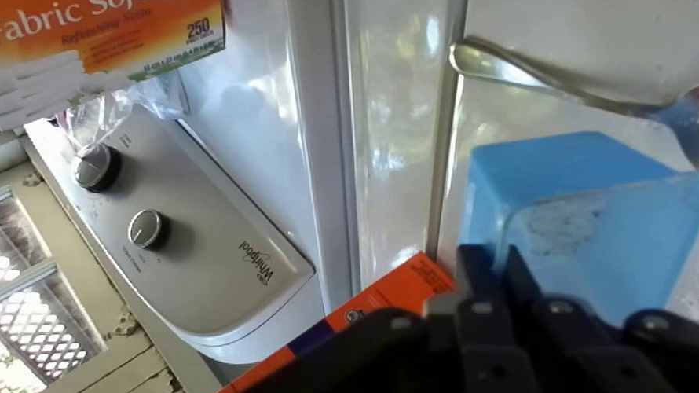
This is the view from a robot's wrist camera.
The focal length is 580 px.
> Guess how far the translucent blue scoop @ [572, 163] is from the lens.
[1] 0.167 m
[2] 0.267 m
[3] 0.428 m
1
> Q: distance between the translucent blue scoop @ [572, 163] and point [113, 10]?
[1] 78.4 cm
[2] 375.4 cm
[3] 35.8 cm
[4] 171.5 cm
3
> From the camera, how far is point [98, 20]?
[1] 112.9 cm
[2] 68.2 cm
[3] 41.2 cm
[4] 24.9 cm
3
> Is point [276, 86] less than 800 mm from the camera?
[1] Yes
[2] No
1
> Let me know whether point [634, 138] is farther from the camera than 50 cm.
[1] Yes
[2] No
2
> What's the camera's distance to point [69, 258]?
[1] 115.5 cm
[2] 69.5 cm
1
